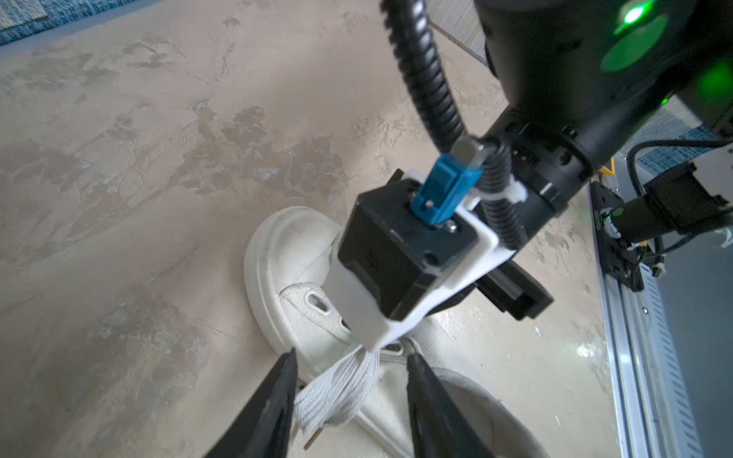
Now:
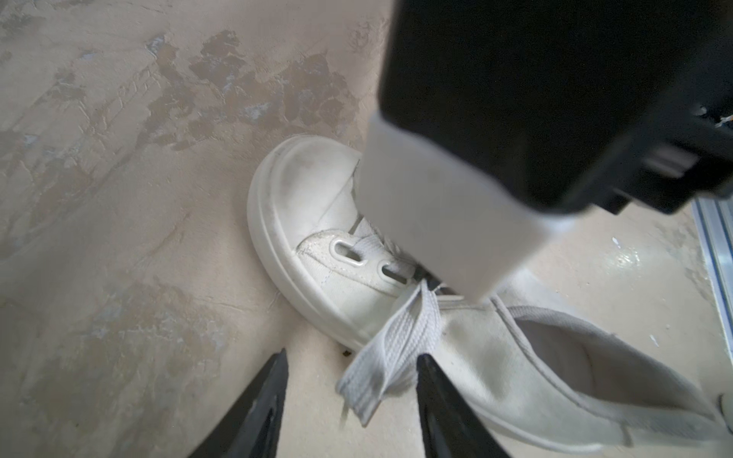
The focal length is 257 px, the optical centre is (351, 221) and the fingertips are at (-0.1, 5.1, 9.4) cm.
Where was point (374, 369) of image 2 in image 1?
[321, 397]
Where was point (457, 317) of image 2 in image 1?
[392, 368]
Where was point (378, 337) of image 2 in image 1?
[328, 373]
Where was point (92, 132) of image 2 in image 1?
[135, 168]
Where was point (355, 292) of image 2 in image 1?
[317, 335]
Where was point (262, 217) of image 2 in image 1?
[258, 264]
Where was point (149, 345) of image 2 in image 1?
[142, 351]
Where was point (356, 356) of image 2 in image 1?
[309, 381]
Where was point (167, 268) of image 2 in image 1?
[170, 289]
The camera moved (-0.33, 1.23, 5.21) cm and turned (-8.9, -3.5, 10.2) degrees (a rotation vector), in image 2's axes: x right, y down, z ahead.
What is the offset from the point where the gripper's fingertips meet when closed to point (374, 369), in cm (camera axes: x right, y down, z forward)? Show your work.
In image 1: (321, 397)
Lens distortion: small, but non-square pixels can throw off triangulation
Depth by eye: about 10.7 cm
Right of the camera: about 1.0 cm
Down from the camera: about 5.8 cm
From the fingertips = (right, down, depth) - fingertips = (1.0, 5.8, 10.7) - (-0.1, 5.1, 9.4) = (1.1, 0.7, 1.3) cm
Would the fingertips close on that exact spot? maybe
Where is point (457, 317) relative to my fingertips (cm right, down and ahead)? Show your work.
In image 1: (392, 368)
Lens distortion: small, but non-square pixels can throw off triangulation
Depth by eye: about 13.4 cm
Right of the camera: about 5.6 cm
Down from the camera: about 4.7 cm
From the fingertips = (right, down, depth) - fingertips = (5.6, 4.7, 13.4) - (-0.1, 5.1, 9.4) = (5.7, -0.4, 4.0) cm
Would the fingertips close on that exact spot? no
